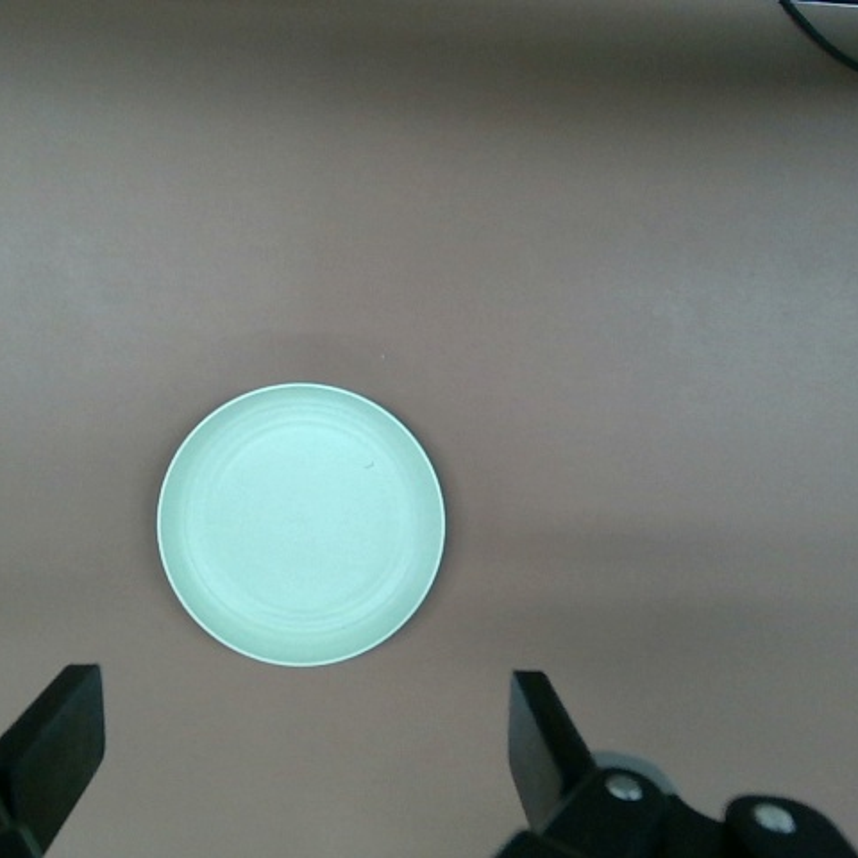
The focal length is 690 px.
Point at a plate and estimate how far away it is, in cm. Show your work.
Position in the image: (304, 508)
Edges: (158, 524), (444, 524)
Apparent size = 444 − 158 = 286 px
Real size ≈ 22.7 cm
Distance from the camera = focal length × real size / apparent size = 690 × 22.7 / 286 = 54.8 cm
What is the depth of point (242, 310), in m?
0.56
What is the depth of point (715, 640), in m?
0.58
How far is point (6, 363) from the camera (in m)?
0.56
